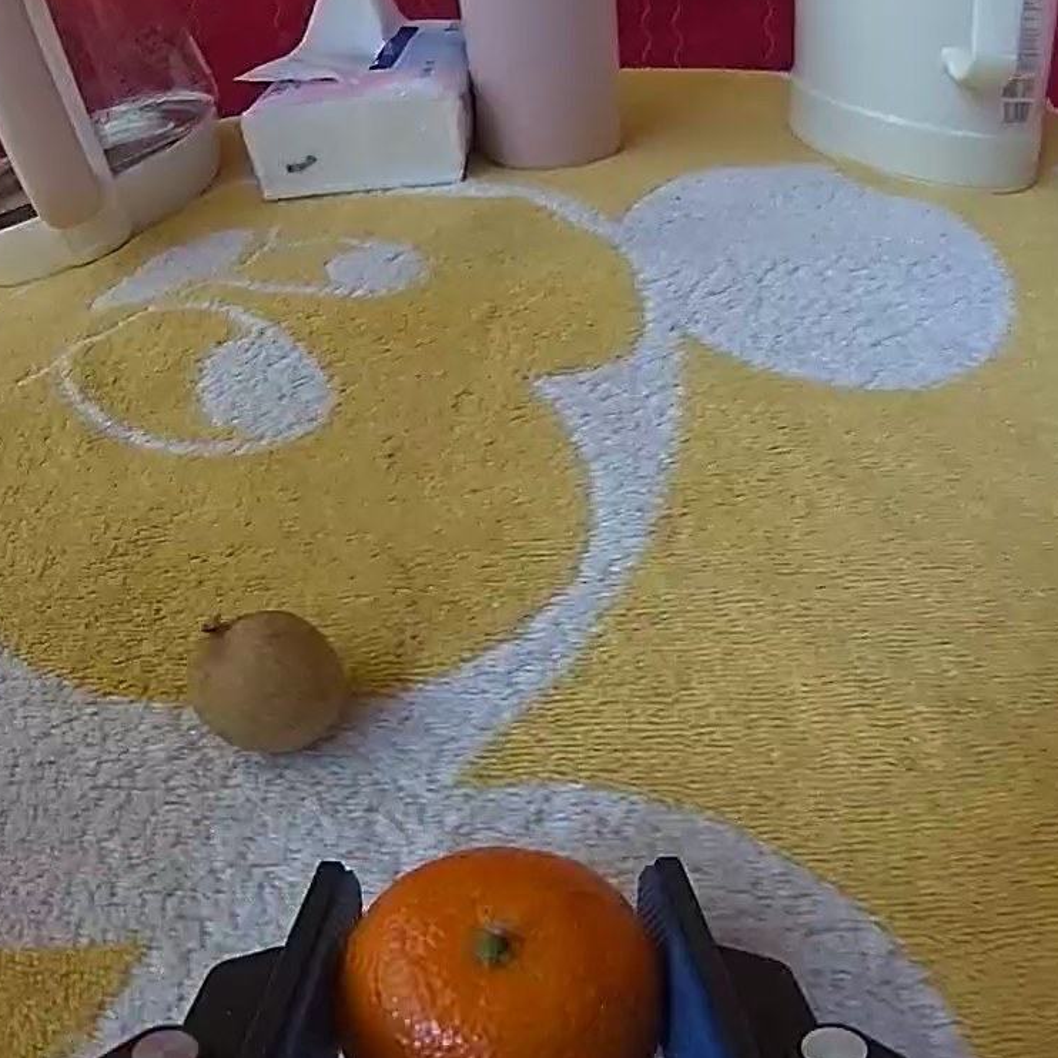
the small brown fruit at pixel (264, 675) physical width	2.8 centimeters.
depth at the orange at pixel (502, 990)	8.9 centimeters.
